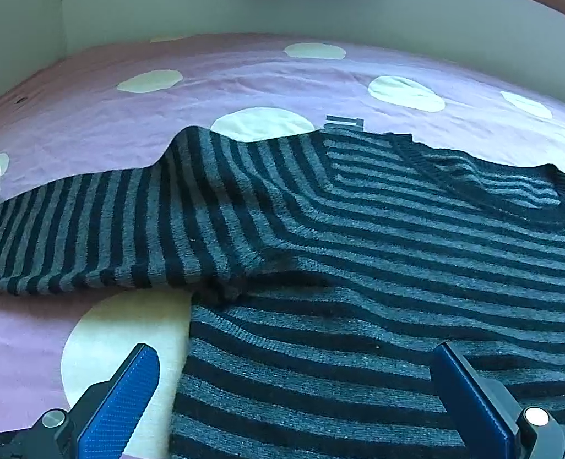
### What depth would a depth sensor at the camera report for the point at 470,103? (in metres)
0.406

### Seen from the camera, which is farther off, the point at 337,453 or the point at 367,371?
point at 367,371

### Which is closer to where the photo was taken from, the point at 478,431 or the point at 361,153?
point at 478,431

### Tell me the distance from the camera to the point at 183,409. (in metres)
0.128

